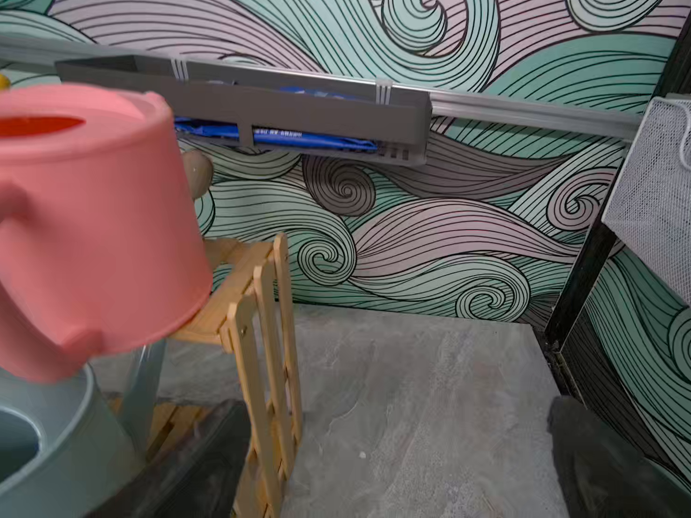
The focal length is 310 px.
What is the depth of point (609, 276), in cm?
51.4
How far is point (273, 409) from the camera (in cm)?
32.2
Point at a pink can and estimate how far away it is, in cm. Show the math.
Location: (83, 230)
Endpoints: (74, 85), (74, 372)
Apparent size = 372 - 85 = 287 px
Real size ≈ 13.6 cm
Distance = focal length * real size / apparent size = 310 * 13.6 / 287 = 14.7 cm
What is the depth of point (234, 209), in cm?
56.3
